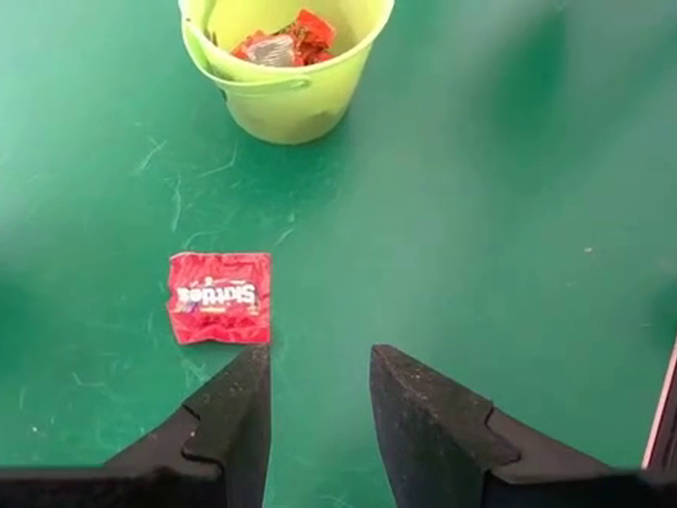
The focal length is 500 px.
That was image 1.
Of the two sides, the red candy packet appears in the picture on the left.
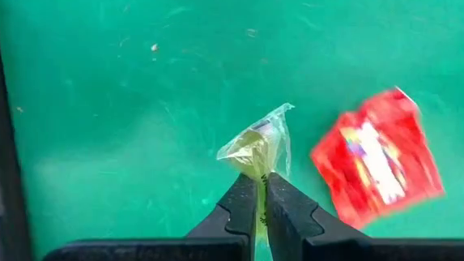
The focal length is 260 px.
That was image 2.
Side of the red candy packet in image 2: right.
